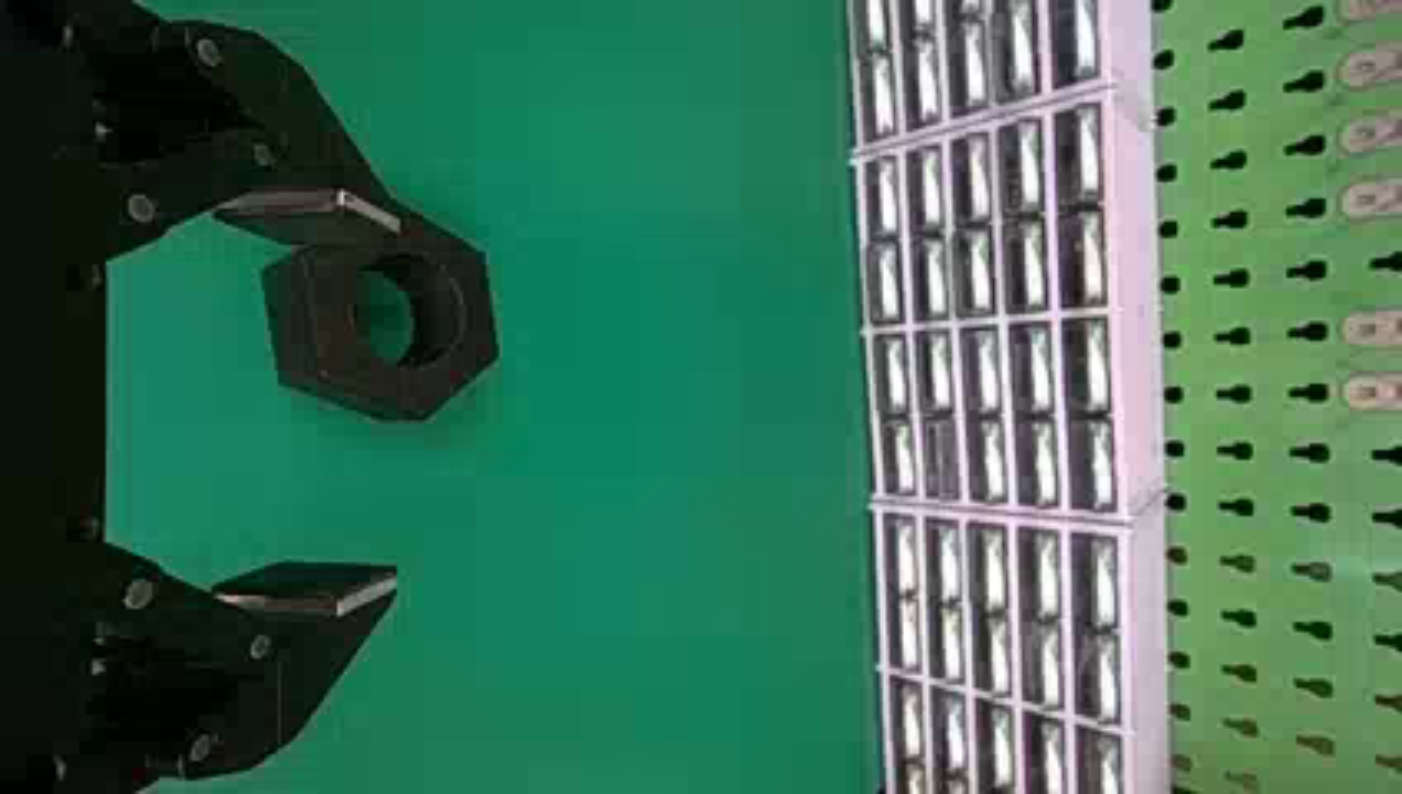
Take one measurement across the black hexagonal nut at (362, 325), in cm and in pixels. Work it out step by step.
True span: about 9.2 cm
Endpoints: (272, 341), (490, 305)
Apparent span = sqrt((490 - 272)^2 + (341 - 305)^2) = 221 px
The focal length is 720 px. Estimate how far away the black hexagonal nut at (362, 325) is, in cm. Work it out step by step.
Distance from the camera = focal length * true span / apparent span = 720 * 9.2 / 221 = 30.0 cm
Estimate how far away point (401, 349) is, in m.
0.36
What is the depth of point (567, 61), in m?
0.44
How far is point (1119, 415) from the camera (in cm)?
54.2
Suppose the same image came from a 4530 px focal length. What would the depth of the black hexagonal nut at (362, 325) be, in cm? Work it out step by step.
Distance from the camera = focal length * true span / apparent span = 4530 * 9.2 / 221 = 188.6 cm
